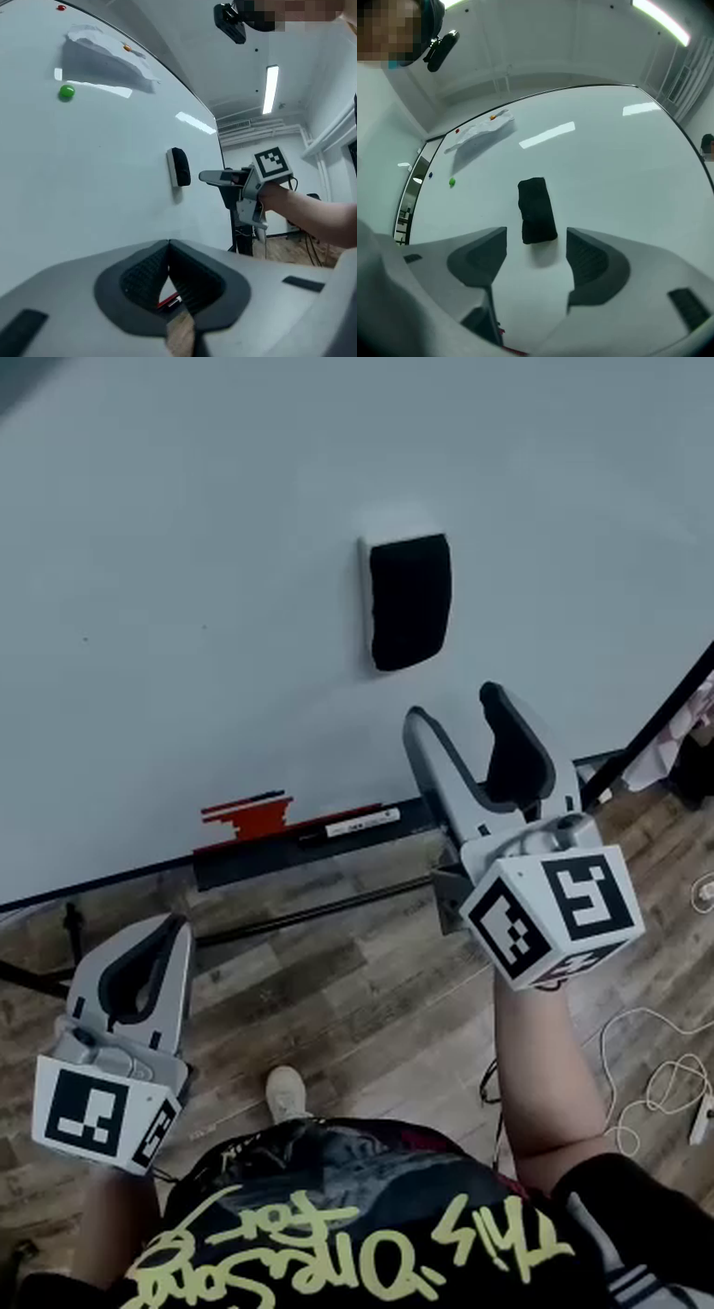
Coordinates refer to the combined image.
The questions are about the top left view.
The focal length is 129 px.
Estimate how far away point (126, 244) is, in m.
0.22
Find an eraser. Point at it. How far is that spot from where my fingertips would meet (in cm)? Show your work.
Where the fingertips would meet: at (175, 236), depth ≈ 11.0 cm
Eraser: at (180, 167), depth ≈ 35.0 cm
Forward = object depth - fingertip depth = 35.0 - 11.0 = 24.0 cm
Right of the fingertips ≈ 3.0 cm
Down from the fingertips ≈ -8.0 cm
Total distance = √(forward² + right² + down²) = √(24.0² + 3.0² + (-8.0)²) = 25.5 cm
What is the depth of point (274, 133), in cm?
279.4
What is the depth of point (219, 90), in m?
2.53
